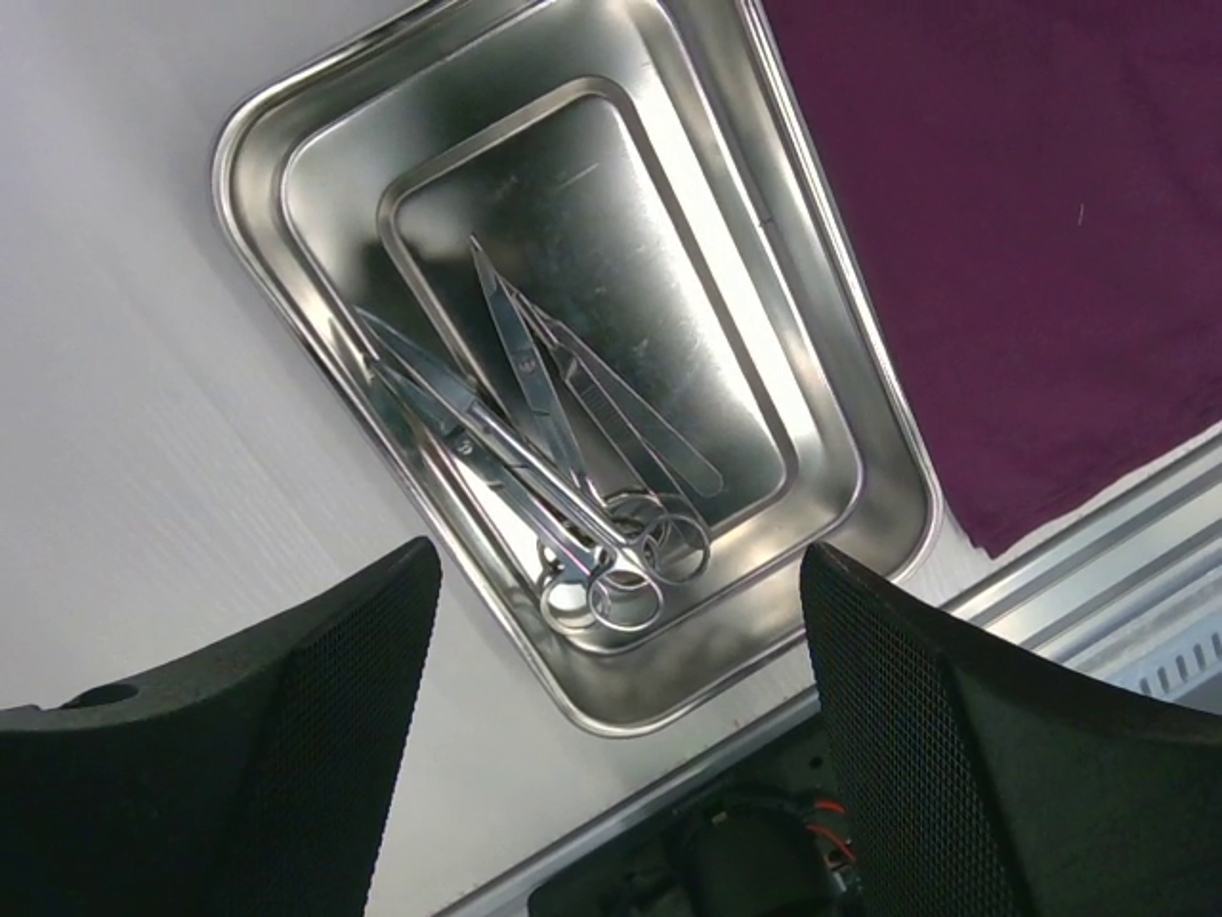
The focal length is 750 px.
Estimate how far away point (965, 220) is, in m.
0.29
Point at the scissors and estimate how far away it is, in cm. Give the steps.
Position in the image: (596, 562)
Endpoints: (369, 313), (629, 631)
Apparent size = √((629 − 369)² + (631 − 313)²) = 411 px
Real size ≈ 15.7 cm
Depth = focal length × real size ÷ apparent size = 750 × 15.7 ÷ 411 = 28.6 cm
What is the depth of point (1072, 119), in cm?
28.3
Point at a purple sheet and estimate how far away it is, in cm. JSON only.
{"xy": [1020, 153], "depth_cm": 28.2}
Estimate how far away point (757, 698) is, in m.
0.34
